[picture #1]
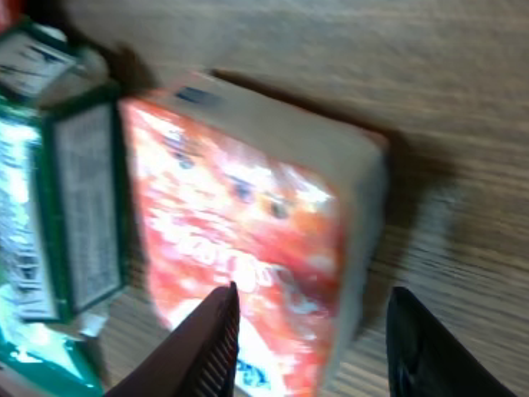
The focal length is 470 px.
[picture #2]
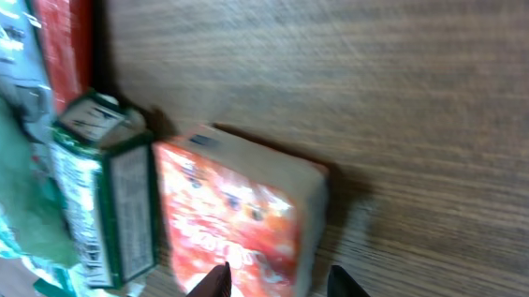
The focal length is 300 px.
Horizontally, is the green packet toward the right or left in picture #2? left
